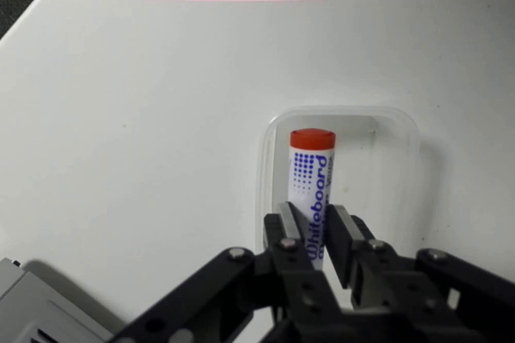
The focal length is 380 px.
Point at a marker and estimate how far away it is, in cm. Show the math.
Position in the image: (312, 141)
Edge pixels: (288, 196), (328, 200)
Span in the image = √((328 − 288)² + (200 − 196)²) = 40 px
True span ≈ 1.8 cm
Distance from the camera = focal length × true span ÷ span in the image = 380 × 1.8 ÷ 40 = 17.1 cm
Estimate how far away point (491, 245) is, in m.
0.353
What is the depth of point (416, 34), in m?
0.281
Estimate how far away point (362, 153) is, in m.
0.318
